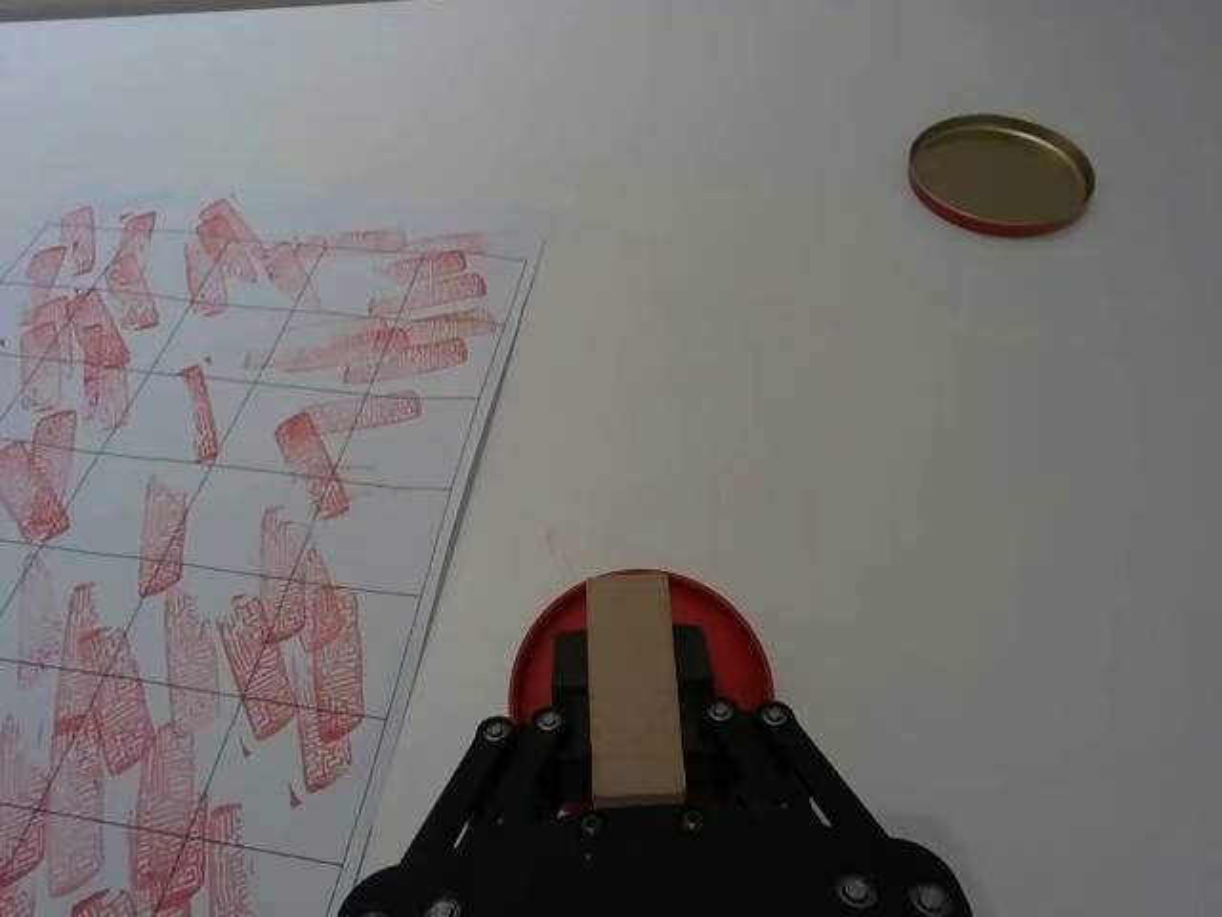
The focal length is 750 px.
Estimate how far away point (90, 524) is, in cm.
22.4
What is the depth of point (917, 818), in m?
0.174
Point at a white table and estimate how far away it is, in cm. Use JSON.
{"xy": [821, 383], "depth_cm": 24.2}
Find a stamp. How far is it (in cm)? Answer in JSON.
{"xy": [634, 713], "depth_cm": 15.1}
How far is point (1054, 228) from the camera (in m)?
0.268
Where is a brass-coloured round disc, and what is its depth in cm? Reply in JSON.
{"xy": [1003, 172], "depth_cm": 28.3}
